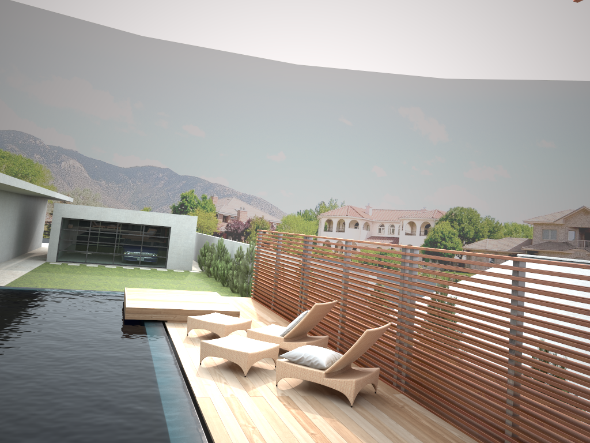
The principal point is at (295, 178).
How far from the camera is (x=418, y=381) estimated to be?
5900 millimetres

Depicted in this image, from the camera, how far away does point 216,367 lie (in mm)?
6416

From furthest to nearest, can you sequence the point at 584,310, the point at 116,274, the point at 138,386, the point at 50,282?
the point at 116,274
the point at 50,282
the point at 138,386
the point at 584,310

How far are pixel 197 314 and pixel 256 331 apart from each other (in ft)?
6.72

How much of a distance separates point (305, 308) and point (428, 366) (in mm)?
4174

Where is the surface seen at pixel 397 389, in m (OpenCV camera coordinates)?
(1.24, 2.53, 6.12)

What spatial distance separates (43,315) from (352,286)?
17.3 ft

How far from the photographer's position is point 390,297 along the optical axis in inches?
260

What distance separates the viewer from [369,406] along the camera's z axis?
5.47 meters

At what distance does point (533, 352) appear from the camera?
4259mm

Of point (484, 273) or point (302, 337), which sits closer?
point (484, 273)

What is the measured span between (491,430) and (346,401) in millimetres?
1568

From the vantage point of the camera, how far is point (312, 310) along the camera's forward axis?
704 centimetres

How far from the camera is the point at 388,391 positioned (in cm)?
608

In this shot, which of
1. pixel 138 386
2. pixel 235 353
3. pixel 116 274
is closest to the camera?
pixel 138 386

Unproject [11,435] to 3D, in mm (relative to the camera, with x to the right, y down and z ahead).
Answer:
(-2246, 2028, 4030)

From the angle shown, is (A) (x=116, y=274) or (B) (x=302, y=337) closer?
(B) (x=302, y=337)

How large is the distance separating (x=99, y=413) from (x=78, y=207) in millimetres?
21706

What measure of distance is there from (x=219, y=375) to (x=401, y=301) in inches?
94.0

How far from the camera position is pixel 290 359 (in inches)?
231

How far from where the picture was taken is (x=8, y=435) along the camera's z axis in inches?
158

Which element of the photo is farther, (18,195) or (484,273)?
(18,195)

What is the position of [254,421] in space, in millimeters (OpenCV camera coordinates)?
(-375, 2268, 4764)
